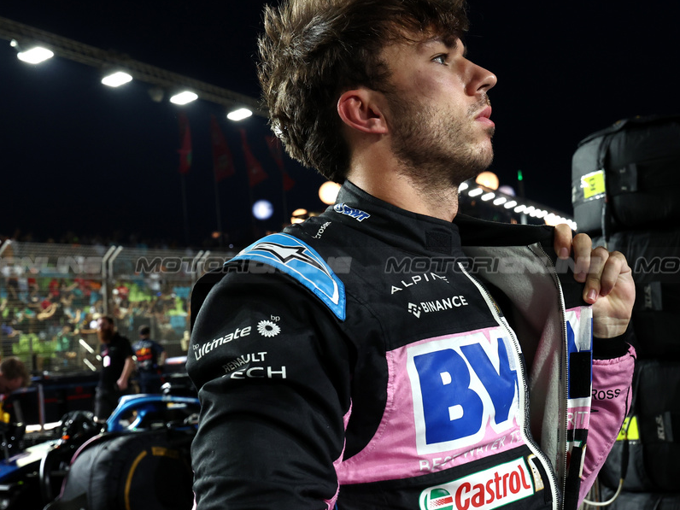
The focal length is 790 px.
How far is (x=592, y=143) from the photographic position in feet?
14.0

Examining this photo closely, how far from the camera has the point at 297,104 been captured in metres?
1.74

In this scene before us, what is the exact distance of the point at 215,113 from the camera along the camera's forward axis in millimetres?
28777

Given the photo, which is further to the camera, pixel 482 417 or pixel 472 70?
pixel 472 70

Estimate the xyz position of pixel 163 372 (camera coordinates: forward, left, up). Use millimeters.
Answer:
(14464, 3182, -2117)

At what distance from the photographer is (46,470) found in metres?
5.24

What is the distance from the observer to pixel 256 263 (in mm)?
1273

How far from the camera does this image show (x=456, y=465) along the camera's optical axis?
130 cm

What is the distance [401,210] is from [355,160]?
0.17 meters

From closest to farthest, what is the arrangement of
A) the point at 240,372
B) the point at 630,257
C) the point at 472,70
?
the point at 240,372, the point at 472,70, the point at 630,257

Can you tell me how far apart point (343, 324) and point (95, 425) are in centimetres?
486

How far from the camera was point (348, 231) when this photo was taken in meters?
1.49

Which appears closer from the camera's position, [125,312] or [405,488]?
[405,488]

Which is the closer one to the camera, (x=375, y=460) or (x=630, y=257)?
(x=375, y=460)

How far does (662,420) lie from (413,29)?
3.05 m

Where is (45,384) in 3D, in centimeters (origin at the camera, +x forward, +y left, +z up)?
(1340, 490, -217)

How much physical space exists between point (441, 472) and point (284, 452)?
0.33 m

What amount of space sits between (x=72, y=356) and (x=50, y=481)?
9.99m

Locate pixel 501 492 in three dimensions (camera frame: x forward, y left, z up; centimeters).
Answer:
(134, -28, -40)

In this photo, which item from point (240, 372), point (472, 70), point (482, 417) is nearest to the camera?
point (240, 372)

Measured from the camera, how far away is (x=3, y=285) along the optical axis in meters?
13.3

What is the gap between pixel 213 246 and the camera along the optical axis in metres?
32.3

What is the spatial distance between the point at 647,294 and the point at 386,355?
305cm
